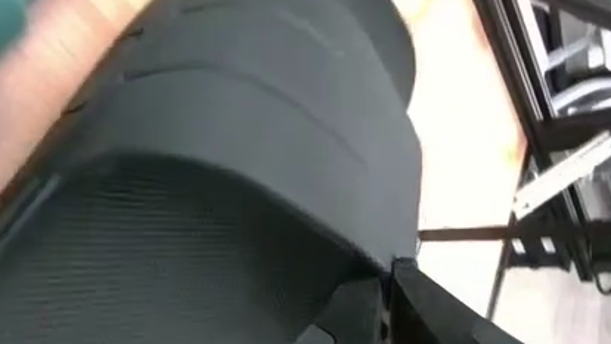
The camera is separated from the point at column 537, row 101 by 0.566 m.
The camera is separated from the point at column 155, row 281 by 0.129 m.
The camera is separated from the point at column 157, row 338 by 0.129 m.
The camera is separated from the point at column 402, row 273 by 0.095 m.
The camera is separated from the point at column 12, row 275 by 0.119 m.
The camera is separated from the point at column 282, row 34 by 0.126 m.
